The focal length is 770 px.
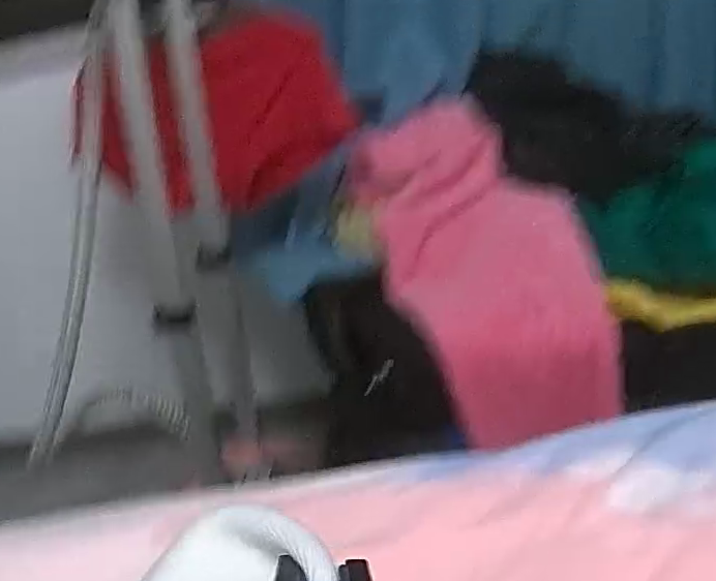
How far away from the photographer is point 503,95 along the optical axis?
1.314m

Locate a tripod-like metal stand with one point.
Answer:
[151, 169]

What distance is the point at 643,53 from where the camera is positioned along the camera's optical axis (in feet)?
4.794

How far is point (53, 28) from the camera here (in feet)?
4.604

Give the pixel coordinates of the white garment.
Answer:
(212, 560)

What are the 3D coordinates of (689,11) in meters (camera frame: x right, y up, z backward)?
(0.674, 0.588, -1.424)

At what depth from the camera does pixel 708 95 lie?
1.493 meters

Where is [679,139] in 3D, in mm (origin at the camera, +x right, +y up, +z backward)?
(497, 247, -1126)

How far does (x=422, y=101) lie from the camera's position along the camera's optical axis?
1332mm

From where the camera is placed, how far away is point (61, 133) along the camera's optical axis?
1448 mm

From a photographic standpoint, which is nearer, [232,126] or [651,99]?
[232,126]

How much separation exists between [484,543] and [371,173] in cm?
89.4

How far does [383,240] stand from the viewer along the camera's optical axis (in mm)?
1156

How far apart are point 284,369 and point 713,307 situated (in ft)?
2.780

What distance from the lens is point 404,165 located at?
3.959ft

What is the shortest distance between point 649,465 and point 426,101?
1.018m

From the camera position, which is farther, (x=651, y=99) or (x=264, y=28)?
(x=651, y=99)

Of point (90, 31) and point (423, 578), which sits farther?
point (90, 31)

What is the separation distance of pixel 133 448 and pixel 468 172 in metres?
0.953
